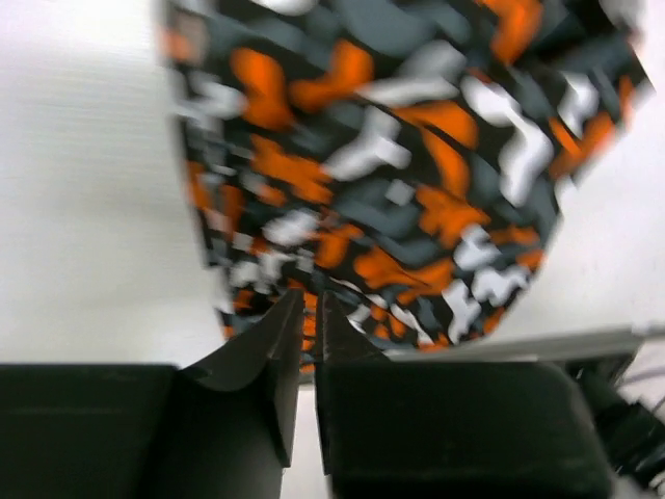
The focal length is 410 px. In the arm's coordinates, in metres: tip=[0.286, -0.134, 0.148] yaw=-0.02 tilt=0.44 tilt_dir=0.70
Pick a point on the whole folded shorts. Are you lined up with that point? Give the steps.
Whole folded shorts: pixel (395, 156)
Going straight down, the gripper lands at: (244, 164)
Gap right in the picture ≈ 0.072 m
Gap up in the picture ≈ 0.017 m
Picture right, in the arm's axes = (cos(yaw), sin(yaw)) = (cos(-0.02), sin(-0.02)) = (1.000, -0.020)
Picture up, in the arm's axes = (-sin(yaw), cos(yaw)) = (0.020, 1.000)
Move = gap right × picture right + gap up × picture up = 0.072 × (1.000, -0.020) + 0.017 × (0.020, 1.000) = (0.072, 0.016) m
Target = tip + move = (0.286, -0.134) + (0.072, 0.016) = (0.358, -0.118) m
Distance to move = √(0.072² + 0.016²) = 0.074 m
Lined up (within 0.02 m)? 0.074 ≥ 0.02, so no
